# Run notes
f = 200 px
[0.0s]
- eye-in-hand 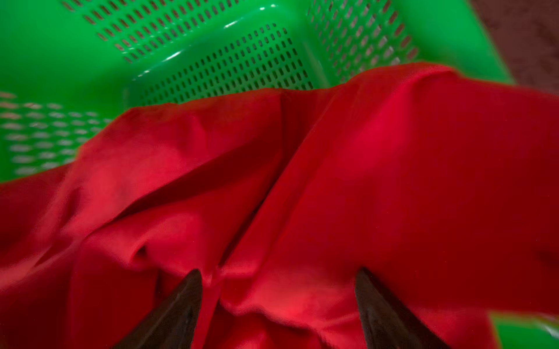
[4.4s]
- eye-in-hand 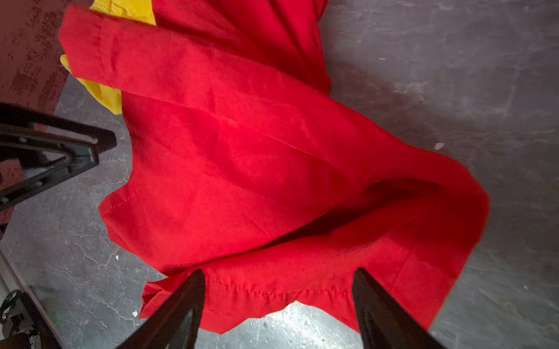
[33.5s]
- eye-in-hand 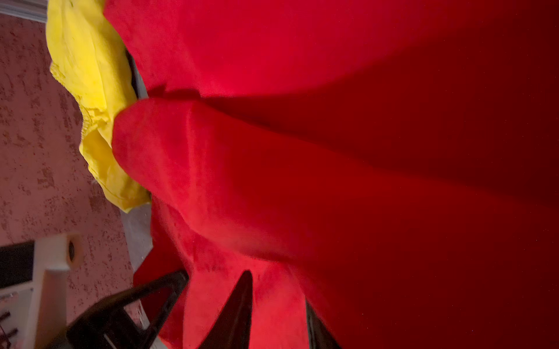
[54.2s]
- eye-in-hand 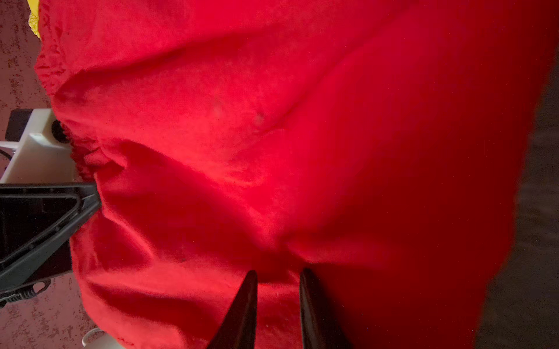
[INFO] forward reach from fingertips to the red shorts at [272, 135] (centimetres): 1.3
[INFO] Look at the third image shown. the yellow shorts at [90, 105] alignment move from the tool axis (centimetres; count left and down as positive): [29.8, -3.2]
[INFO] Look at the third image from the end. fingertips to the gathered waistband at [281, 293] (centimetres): 8.0
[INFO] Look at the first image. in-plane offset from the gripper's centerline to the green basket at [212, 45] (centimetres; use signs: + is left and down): [6.1, -10.3]
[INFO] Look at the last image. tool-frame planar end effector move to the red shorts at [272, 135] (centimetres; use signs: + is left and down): [0.0, -6.4]
